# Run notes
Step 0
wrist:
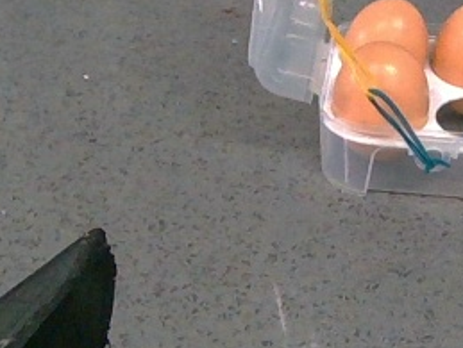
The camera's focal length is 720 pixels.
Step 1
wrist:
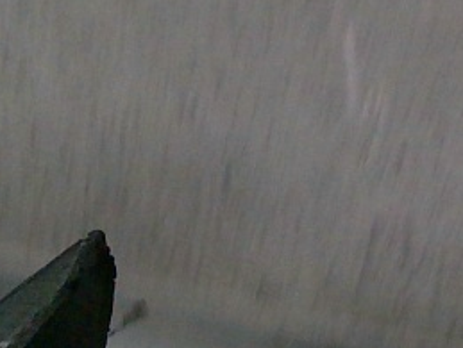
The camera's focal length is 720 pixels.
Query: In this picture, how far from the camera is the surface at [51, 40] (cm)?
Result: From the look of it, the surface at [51, 40] is 24.4 centimeters from the camera.
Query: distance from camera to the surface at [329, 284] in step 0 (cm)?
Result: From where the picture was taken, the surface at [329, 284] in step 0 is about 27.5 centimeters away.
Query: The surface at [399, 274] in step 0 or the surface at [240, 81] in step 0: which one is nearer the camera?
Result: Comparing how far the surface at [399, 274] in step 0 and the surface at [240, 81] in step 0 are from the camera, the nearer is the surface at [399, 274] in step 0.
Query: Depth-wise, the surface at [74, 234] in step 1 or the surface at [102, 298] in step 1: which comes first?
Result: Between the surface at [74, 234] in step 1 and the surface at [102, 298] in step 1, the one closer to the camera is the surface at [102, 298] in step 1.
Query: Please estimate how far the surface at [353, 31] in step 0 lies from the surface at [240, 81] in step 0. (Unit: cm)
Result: A straight line from the surface at [353, 31] in step 0 to the surface at [240, 81] in step 0 would be 8.7 centimeters long.
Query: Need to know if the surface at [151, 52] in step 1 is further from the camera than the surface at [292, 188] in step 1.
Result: Yes.
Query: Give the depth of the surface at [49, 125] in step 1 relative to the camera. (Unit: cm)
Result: The estimated depth of the surface at [49, 125] in step 1 from the camera is 22.3 centimeters.
